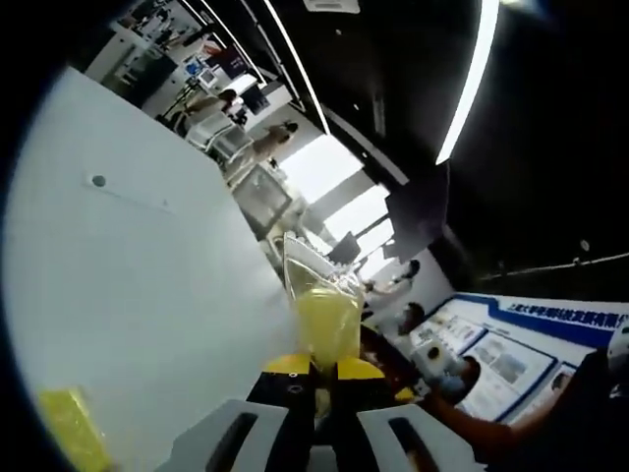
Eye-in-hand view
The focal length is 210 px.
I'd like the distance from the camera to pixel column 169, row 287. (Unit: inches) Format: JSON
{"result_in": 12.0}
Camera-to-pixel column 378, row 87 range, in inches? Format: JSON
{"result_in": 84.0}
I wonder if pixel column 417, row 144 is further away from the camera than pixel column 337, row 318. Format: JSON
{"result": true}
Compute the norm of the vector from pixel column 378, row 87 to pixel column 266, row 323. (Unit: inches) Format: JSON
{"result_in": 122.4}
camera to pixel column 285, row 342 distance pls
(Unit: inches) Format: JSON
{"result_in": 21.6}
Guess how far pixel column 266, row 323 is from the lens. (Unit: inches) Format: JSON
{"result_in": 21.2}
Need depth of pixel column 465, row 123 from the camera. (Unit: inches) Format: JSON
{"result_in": 44.3}
